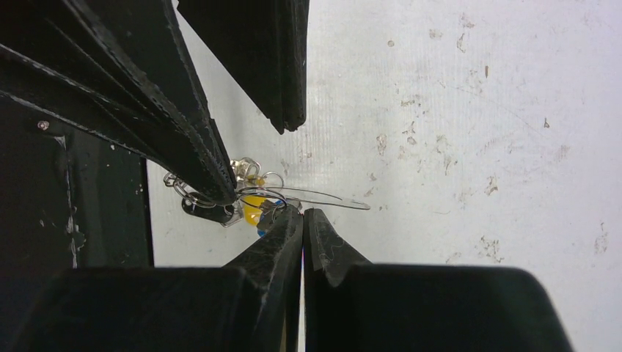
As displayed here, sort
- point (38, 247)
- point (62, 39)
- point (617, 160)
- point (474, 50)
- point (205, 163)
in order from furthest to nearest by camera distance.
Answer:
point (617, 160) → point (474, 50) → point (38, 247) → point (205, 163) → point (62, 39)

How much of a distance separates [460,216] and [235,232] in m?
0.236

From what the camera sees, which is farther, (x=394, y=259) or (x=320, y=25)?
(x=394, y=259)

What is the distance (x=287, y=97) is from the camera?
12.7cm

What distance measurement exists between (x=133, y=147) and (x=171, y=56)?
1.73 inches

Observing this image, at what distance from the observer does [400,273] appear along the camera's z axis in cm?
3.4

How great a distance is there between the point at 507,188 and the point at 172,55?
37.4cm

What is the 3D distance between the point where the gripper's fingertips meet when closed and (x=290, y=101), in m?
0.053

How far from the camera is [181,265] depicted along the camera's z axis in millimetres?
303

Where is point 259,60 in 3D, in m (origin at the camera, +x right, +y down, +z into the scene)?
(-0.019, -0.044, 0.122)

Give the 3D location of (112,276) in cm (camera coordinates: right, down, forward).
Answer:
(-2.1, 1.1, 3.3)

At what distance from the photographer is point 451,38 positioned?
0.327 m

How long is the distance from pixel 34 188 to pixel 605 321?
2.052 feet

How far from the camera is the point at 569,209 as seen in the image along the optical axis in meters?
0.360

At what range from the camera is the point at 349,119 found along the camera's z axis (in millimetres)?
317

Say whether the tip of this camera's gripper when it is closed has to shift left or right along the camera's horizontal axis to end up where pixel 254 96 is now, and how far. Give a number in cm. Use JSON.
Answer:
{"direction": "left", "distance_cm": 2.0}

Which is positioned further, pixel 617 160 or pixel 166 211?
pixel 617 160

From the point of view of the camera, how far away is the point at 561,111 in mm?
351

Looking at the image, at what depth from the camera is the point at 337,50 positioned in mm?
311

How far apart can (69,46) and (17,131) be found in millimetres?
280

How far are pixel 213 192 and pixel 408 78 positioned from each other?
0.274 metres

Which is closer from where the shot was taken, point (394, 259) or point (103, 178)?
point (103, 178)

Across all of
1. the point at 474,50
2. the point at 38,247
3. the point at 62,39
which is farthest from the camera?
the point at 474,50

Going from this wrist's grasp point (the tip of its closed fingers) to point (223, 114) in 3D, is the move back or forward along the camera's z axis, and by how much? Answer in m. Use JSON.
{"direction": "forward", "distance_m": 0.150}

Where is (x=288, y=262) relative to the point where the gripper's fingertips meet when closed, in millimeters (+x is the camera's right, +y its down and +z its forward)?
(-3, 6, -61)

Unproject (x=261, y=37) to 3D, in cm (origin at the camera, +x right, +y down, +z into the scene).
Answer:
(-1.7, -4.9, 11.4)

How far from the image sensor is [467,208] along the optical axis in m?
0.341
